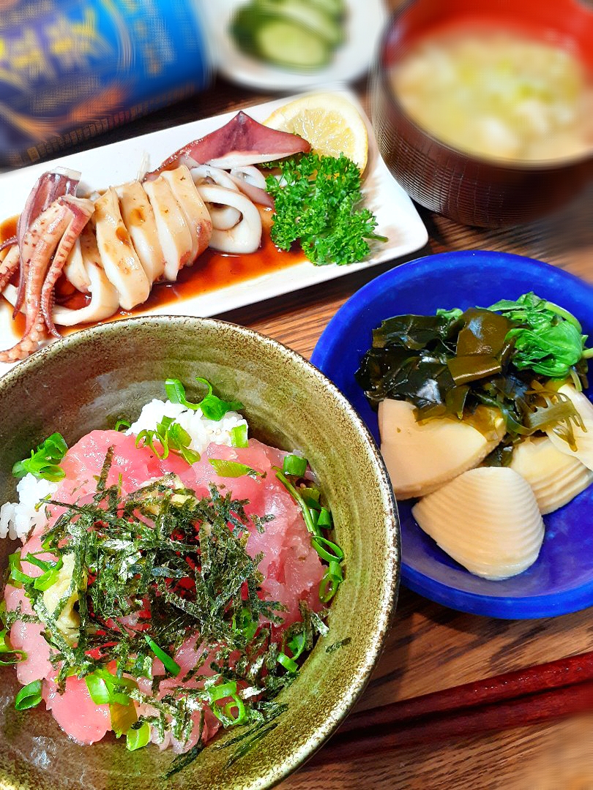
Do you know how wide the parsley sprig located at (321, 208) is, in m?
0.05m
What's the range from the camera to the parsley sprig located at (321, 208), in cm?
39cm
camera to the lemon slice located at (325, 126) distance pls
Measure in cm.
42cm
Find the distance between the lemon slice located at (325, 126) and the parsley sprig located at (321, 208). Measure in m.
0.06m
